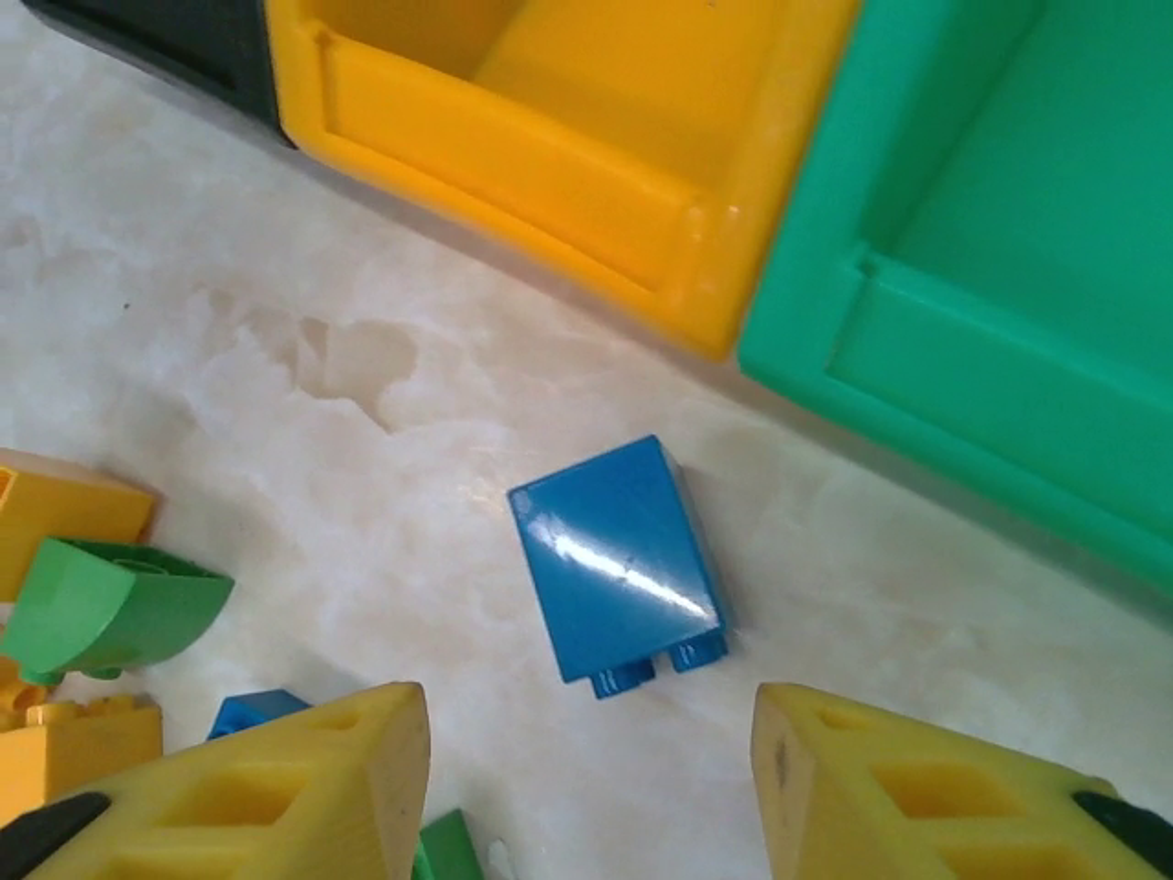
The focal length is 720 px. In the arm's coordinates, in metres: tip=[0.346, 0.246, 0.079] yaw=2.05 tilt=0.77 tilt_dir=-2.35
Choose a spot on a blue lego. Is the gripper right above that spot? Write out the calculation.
Blue lego: at (620, 569)
Where the gripper would land: (677, 691)
Gap right in the image ≈ -0.005 m
Gap up in the image ≈ 0.024 m
Image right, in the arm's axes = (cos(yaw), sin(yaw)) = (cos(2.05), sin(2.05)) = (-0.461, 0.887)
Image up, in the arm's axes = (-sin(yaw), cos(yaw)) = (-0.887, -0.461)
Move = gap right × image right + gap up × image up = -0.005 × (-0.461, 0.887) + 0.024 × (-0.887, -0.461) = (-0.019, -0.015) m
New position = tip + move = (0.346, 0.246) + (-0.019, -0.015) = (0.327, 0.231) m
Distance to move = √((-0.019)² + (-0.015)²) = 0.024 m
Lined up (within 0.02 m)? 0.024 ≥ 0.02, so no
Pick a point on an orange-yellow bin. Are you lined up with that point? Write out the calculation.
Orange-yellow bin: at (633, 83)
Where the gripper would land: (677, 691)
Gap right in the image ≈ -0.003 m
Gap up in the image ≈ 0.149 m
Image right, in the arm's axes = (cos(yaw), sin(yaw)) = (cos(2.05), sin(2.05)) = (-0.461, 0.887)
Image up, in the arm's axes = (-sin(yaw), cos(yaw)) = (-0.887, -0.461)
Move = gap right × image right + gap up × image up = -0.003 × (-0.461, 0.887) + 0.149 × (-0.887, -0.461) = (-0.131, -0.071) m
New position = tip + move = (0.346, 0.246) + (-0.131, -0.071) = (0.215, 0.175) m
Distance to move = √((-0.131)² + (-0.071)²) = 0.149 m
Lined up (within 0.02 m)? 0.149 ≥ 0.02, so no
